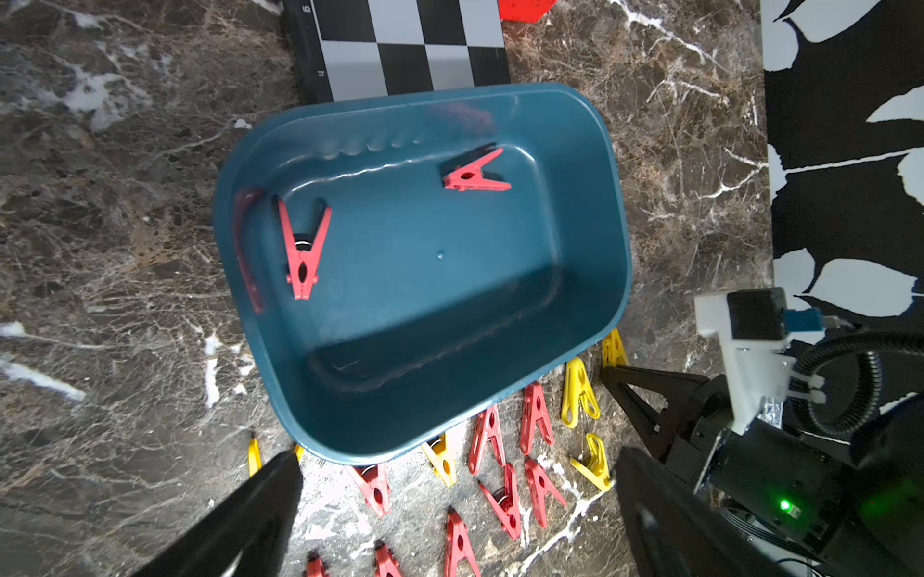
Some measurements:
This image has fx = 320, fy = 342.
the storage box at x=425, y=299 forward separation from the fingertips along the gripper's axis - 0.145 meters.
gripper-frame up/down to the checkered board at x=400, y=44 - 0.119 meters up.
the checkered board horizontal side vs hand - Left.
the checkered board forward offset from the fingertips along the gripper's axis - 0.179 meters.
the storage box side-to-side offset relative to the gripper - 0.021 meters left.
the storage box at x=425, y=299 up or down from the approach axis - Down.
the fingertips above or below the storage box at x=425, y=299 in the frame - Below.
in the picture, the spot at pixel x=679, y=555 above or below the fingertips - Below.
